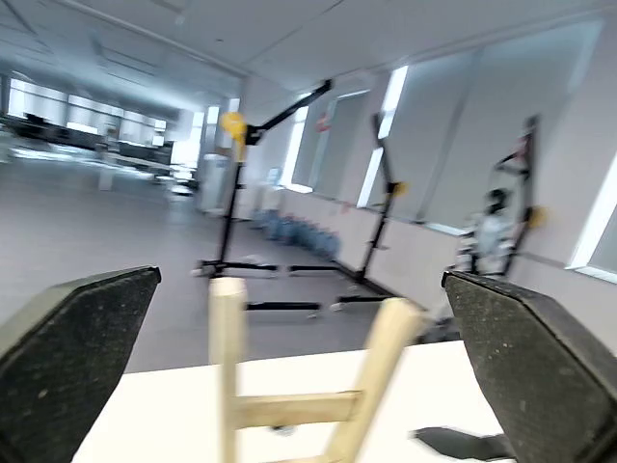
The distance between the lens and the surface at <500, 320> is 7.1 cm.
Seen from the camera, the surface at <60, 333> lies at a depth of 6.0 cm.
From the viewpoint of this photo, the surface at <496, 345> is 7.2 cm away.
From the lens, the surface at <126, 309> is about 8.2 cm away.
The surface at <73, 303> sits 6.4 cm from the camera.
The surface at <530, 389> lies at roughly 6.2 cm from the camera.
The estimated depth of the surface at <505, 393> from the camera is 6.9 cm.
